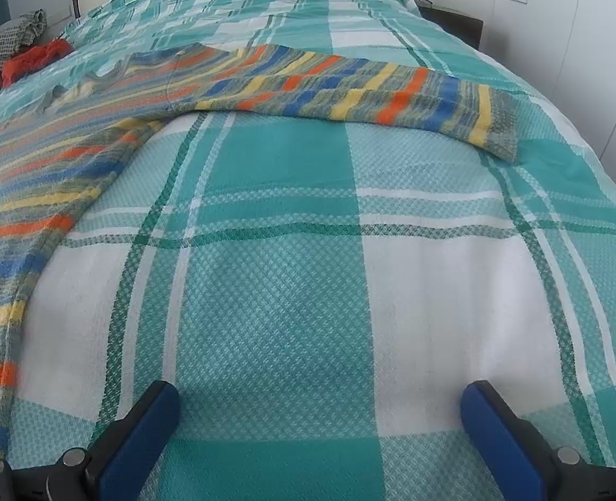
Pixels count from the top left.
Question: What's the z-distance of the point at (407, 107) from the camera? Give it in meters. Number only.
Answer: 0.194

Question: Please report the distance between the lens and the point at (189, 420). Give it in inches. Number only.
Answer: 3.2

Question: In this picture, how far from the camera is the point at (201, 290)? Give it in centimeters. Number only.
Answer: 11.2

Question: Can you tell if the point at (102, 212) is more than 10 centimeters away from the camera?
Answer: Yes.

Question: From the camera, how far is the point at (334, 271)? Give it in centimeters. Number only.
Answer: 11.6

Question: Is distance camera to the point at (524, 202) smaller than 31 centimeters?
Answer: Yes.

